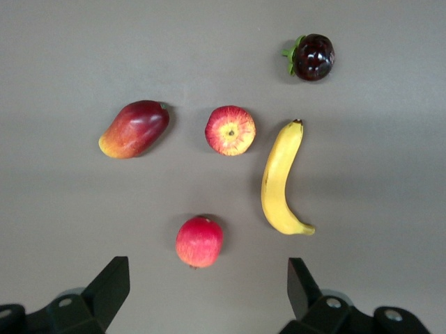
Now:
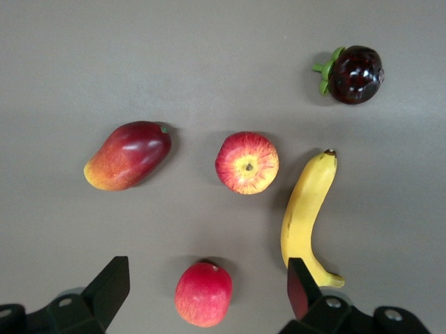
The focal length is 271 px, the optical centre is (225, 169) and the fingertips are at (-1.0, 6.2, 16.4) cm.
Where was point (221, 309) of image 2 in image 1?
[213, 250]
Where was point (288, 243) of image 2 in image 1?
[266, 197]
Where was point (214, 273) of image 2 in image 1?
[207, 224]
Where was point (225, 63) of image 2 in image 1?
[211, 51]
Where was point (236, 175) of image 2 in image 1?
[221, 139]
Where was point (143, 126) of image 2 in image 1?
[147, 104]
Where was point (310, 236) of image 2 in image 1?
[284, 191]
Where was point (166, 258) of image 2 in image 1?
[168, 216]
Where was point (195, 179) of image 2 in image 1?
[190, 147]
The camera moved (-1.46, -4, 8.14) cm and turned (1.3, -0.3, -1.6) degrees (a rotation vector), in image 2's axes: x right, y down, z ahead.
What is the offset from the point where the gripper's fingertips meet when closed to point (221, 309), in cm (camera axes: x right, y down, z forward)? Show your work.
Match in image 1: (213, 250)
Lens distortion: small
With the camera's turn undone = (213, 250) rotated by (-1.3, 0.3, 1.6) degrees = (212, 256)
Shift in y = 256 − 309 = -53 px
Pixels from centre = 256 − 169 = 87 px
Depth = (focal length × move down − pixels from centre × move ahead) / shift = (271 × (-4) − 87 × 8.14) / (-53) = (-1084 − 708.18) / (-53) = -1792.18 / (-53) = 33.8 cm
Right of the camera = (x − centre x) × depth / focal length = (221 − 225) × 33.8 / 271 = -0.5 cm
Down from the camera = (y − centre y) × depth / focal length = (309 − 169) × 33.8 / 271 = 17.5 cm
Offset = (right, down, depth) − fingertips = (-0.5, 17.5, 33.8) − (-1.0, 6.2, 16.4) = (0.5, 11.3, 17.4) cm
Between the fingers? no
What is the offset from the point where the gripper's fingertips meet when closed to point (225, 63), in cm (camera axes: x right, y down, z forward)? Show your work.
Match in image 1: (211, 51)
Lens distortion: small
With the camera's turn undone = (211, 51) rotated by (-1.3, 0.3, 1.6) degrees = (216, 58)
Shift in x = 216 − 225 = -9 px, too small to triangulate
Estimated depth ≈ 33.7 cm
Right of the camera = (x − centre x) × depth / focal length = (225 − 225) × 33.7 / 271 = 0.0 cm
Down from the camera = (y − centre y) × depth / focal length = (63 − 169) × 33.7 / 271 = -13.2 cm
Offset = (right, down, depth) − fingertips = (0.0, -13.2, 33.7) − (-1.0, 6.2, 16.4) = (1.0, -19.4, 17.3) cm
Between the fingers? no
